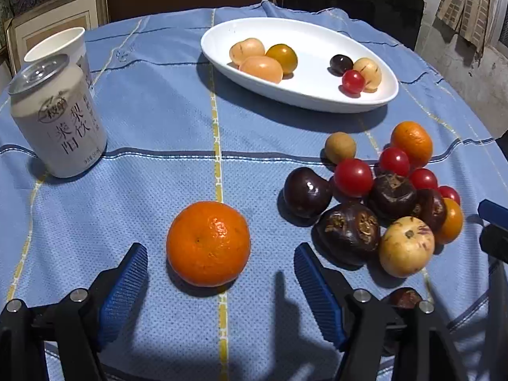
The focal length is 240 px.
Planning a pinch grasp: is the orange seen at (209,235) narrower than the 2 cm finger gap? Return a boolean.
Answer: False
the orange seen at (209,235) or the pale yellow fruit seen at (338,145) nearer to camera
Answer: The orange.
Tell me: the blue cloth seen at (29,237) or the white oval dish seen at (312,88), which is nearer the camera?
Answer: The blue cloth.
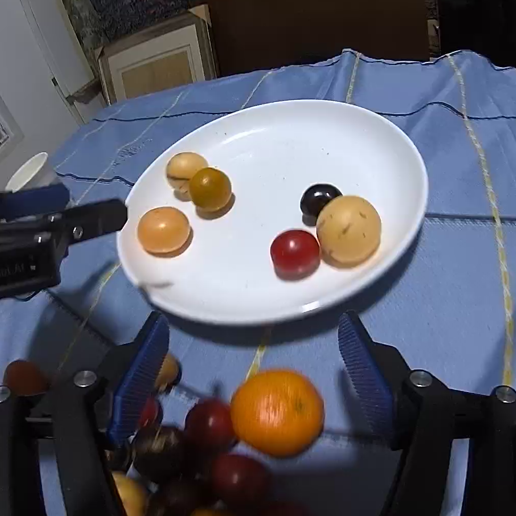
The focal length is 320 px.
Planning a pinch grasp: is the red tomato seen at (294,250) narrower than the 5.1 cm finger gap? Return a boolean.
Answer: True
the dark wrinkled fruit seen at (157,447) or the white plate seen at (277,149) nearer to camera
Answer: The dark wrinkled fruit.
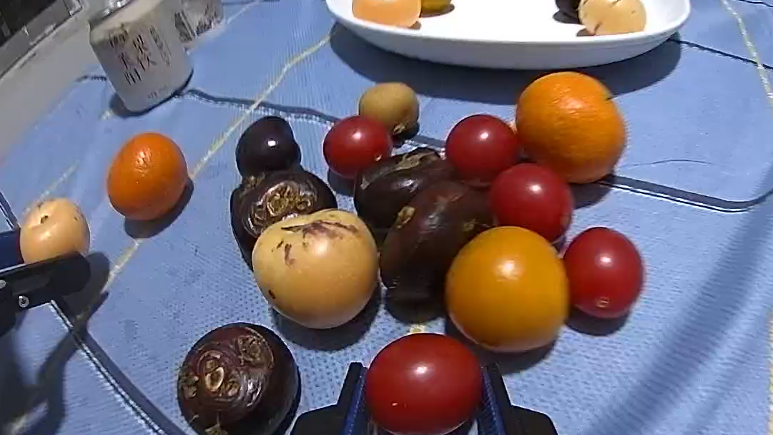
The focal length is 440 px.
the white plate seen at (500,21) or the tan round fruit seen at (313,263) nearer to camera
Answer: The tan round fruit.
